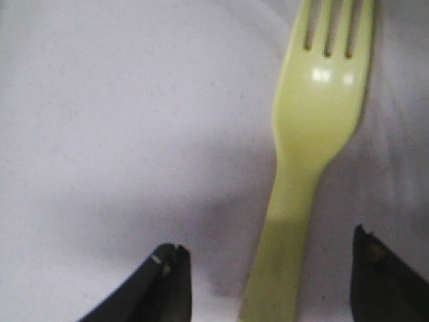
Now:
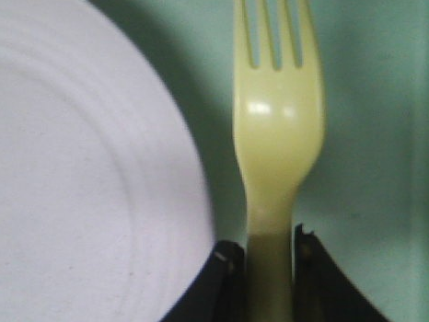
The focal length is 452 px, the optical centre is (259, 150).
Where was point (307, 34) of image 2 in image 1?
moved
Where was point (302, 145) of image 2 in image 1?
moved
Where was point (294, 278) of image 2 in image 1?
on the gripper
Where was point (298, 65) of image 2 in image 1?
moved
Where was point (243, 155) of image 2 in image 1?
moved
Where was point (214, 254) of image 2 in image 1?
on the gripper
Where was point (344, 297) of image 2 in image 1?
on the gripper
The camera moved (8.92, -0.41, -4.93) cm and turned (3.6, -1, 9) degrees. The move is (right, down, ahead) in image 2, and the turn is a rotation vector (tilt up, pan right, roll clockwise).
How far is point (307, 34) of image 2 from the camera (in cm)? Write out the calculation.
Match in image 1: it moved, so can't triangulate
Estimated depth ≈ 11.7 cm
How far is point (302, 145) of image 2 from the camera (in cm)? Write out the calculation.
Match in image 1: it moved, so can't triangulate
Estimated depth ≈ 11.3 cm
